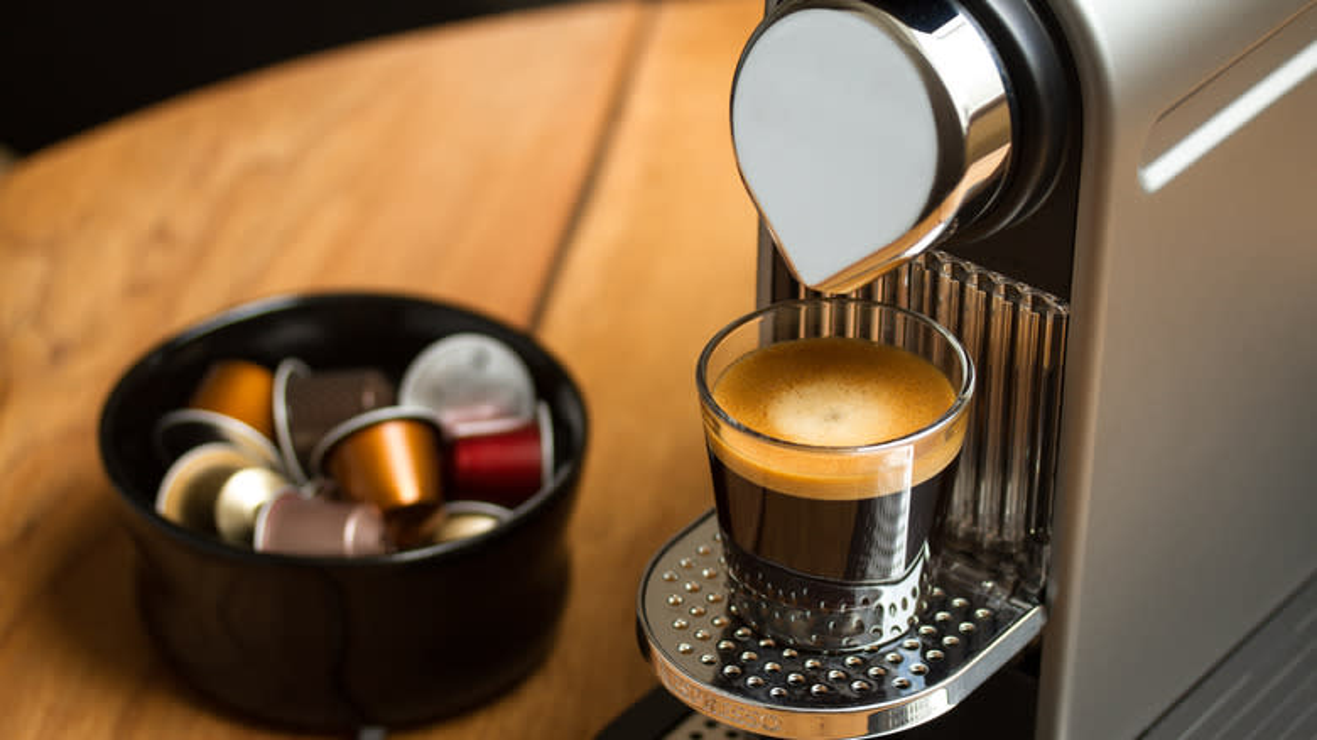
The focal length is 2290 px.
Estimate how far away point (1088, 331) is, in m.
0.47
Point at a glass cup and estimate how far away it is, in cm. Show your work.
Pixel: (831, 462)
Endpoints: (818, 647), (841, 299)
Size in the image = √((841 - 818)² + (647 - 299)²) = 349 px
Actual size ≈ 7.5 cm
Depth = focal length × actual size / size in the image = 2290 × 7.5 / 349 = 49.2 cm
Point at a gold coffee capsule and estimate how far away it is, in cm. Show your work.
Pixel: (385, 458)
Endpoints: (316, 448), (439, 467)
Size in the image = √((439 - 316)² + (467 - 448)²) = 124 px
Actual size ≈ 3.3 cm
Depth = focal length × actual size / size in the image = 2290 × 3.3 / 124 = 60.9 cm
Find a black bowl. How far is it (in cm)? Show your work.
Pixel: (343, 602)
Endpoints: (117, 386), (525, 673)
Size in the image = √((525 - 117)² + (673 - 386)²) = 499 px
Actual size ≈ 12.9 cm
Depth = focal length × actual size / size in the image = 2290 × 12.9 / 499 = 59.2 cm
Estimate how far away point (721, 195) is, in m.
0.81
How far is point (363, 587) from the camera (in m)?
0.57
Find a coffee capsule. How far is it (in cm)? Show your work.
Pixel: (470, 384)
Endpoints: (404, 374), (534, 396)
Size in the image = √((534 - 404)² + (396 - 374)²) = 132 px
Actual size ≈ 3.7 cm
Depth = focal length × actual size / size in the image = 2290 × 3.7 / 132 = 64.2 cm
